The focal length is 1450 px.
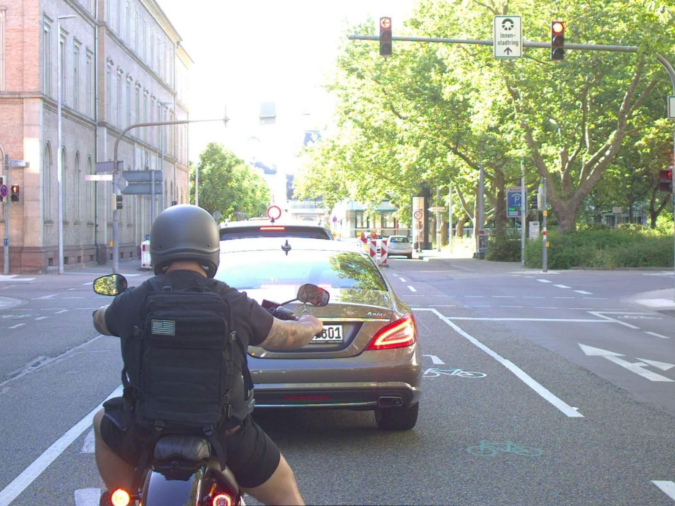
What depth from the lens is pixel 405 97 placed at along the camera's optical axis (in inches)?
2954

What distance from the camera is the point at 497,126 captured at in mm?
59075

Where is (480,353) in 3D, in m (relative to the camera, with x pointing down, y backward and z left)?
(1.22, -17.67, -1.74)

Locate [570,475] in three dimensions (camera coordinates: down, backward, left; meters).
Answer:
(1.39, -9.11, -1.47)

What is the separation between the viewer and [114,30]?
60.6m

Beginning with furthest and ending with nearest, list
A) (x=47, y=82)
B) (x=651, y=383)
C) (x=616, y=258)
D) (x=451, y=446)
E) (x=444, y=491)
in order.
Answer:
(x=616, y=258) → (x=47, y=82) → (x=651, y=383) → (x=451, y=446) → (x=444, y=491)

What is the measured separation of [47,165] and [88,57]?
959 centimetres

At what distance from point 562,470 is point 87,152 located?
1867 inches

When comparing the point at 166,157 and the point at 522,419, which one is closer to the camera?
the point at 522,419

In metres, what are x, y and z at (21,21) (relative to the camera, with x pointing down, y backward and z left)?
(-7.68, -48.17, 10.57)

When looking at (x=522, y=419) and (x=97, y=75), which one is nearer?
(x=522, y=419)

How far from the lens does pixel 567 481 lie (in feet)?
29.2

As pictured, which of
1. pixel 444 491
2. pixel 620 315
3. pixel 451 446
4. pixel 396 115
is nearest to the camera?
pixel 444 491

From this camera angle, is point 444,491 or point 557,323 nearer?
point 444,491

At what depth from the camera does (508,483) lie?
8.78m

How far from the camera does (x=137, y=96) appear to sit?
67.4 metres

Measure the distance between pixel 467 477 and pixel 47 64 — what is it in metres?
41.3

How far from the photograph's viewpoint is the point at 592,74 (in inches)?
2048

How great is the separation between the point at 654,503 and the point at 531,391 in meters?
5.51

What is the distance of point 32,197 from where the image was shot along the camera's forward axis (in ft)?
158

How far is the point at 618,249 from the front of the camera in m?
54.0

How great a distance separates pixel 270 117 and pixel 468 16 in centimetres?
811

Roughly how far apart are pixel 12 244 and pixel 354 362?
132 feet
